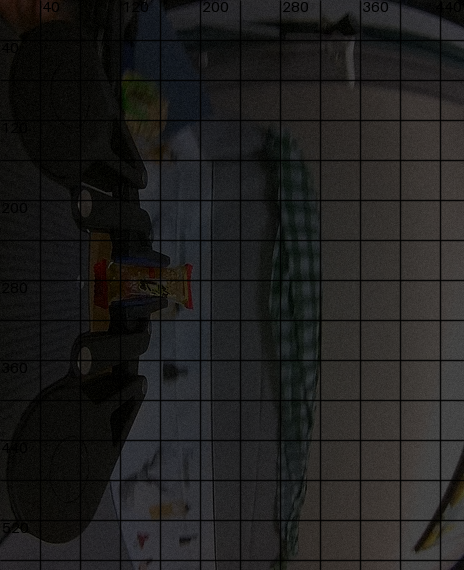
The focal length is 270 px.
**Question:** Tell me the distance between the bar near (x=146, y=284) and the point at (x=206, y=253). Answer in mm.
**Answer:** 557 mm

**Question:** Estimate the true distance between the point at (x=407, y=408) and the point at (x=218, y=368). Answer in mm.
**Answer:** 705 mm

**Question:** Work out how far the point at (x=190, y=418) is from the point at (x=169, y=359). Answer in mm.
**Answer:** 170 mm

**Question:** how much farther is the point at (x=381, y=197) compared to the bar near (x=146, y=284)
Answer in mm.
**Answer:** 669 mm

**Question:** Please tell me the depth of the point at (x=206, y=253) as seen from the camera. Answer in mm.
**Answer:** 678 mm

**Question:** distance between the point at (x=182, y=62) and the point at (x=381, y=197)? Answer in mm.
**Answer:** 764 mm

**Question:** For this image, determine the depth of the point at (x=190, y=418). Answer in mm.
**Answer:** 628 mm

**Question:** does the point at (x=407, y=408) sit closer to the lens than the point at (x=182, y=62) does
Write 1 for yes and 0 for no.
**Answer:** 0

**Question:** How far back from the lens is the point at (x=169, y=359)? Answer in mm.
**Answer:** 636 mm

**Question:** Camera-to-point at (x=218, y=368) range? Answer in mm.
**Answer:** 655 mm

